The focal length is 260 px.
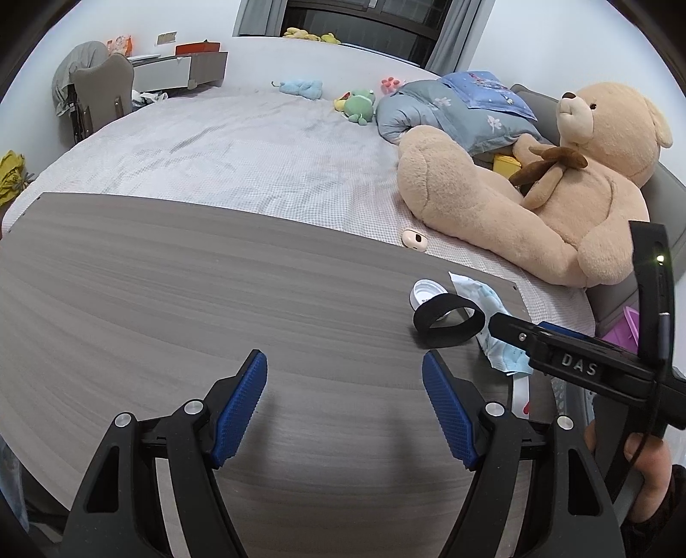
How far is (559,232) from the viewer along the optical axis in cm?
50.9

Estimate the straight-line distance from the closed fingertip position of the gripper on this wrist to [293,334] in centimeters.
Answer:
6.2

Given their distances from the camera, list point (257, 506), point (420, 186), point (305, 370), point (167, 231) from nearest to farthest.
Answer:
1. point (257, 506)
2. point (305, 370)
3. point (167, 231)
4. point (420, 186)

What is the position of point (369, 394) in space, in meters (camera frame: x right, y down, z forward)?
(0.016, 0.067, 0.167)

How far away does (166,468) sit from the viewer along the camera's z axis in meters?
0.099

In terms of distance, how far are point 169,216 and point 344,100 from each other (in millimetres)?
1283

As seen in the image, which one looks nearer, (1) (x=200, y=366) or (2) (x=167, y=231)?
(1) (x=200, y=366)

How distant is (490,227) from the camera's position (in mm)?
476

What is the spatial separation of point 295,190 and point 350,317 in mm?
374

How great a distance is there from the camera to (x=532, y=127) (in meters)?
0.713

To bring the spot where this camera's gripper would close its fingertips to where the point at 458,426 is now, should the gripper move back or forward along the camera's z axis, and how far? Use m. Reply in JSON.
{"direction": "back", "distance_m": 0.061}

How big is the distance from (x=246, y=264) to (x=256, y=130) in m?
0.697

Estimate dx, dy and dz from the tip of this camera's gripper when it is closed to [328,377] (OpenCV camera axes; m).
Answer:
(-0.011, 0.020, 0.037)

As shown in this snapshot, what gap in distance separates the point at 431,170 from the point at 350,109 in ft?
2.894

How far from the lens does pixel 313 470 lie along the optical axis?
12.6 centimetres

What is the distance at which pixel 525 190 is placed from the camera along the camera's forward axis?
65.4 cm

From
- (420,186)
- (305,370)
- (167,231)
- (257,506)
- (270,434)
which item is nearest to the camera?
(257,506)

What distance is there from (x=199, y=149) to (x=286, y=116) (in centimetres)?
47.2

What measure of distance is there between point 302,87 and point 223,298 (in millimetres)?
1520

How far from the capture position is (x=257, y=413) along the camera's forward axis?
0.459 feet

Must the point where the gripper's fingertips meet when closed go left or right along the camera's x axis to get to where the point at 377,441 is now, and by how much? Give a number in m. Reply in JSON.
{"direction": "right", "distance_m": 0.021}

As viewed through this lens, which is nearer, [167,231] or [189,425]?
[189,425]

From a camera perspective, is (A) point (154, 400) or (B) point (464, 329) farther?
(B) point (464, 329)

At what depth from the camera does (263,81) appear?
117.8 cm

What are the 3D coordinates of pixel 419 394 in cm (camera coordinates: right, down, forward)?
(5.3, 7.2, 17.4)

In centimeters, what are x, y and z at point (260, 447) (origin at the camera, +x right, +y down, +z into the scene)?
(-4.8, 8.8, 12.7)

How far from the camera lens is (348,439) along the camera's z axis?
0.471 feet
